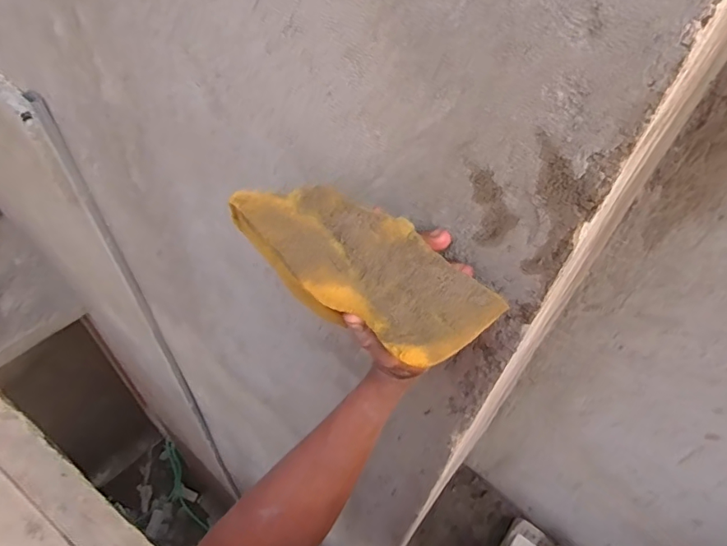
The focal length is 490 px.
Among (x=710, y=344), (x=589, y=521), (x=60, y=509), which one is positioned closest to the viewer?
(x=710, y=344)

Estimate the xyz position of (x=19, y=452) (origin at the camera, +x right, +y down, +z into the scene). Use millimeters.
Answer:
(-984, 514, 1397)

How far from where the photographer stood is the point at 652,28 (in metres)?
0.200

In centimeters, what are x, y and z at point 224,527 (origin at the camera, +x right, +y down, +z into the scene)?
(-11.6, 21.3, 40.9)

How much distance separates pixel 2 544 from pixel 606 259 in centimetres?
164.1

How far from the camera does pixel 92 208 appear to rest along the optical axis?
103.2 centimetres

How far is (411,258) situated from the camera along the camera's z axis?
32.3cm

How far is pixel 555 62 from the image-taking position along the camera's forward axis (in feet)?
0.768

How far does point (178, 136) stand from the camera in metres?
0.577

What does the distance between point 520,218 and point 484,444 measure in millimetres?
1506

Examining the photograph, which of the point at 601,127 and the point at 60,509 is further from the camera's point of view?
the point at 60,509

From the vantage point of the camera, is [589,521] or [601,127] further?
[589,521]

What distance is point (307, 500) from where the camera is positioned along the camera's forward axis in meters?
0.402

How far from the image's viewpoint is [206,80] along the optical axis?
1.483ft

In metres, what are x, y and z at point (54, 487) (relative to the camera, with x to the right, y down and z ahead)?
(-0.871, 0.604, 1.378)

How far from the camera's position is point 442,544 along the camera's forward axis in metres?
1.728

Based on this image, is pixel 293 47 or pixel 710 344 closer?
pixel 293 47

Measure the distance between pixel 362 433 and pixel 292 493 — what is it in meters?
0.075

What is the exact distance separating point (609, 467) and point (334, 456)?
1147 millimetres

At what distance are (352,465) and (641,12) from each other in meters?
0.363

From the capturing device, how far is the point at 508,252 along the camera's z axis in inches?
12.76

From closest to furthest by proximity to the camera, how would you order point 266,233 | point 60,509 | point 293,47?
1. point 266,233
2. point 293,47
3. point 60,509

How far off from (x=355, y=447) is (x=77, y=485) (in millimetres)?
1348
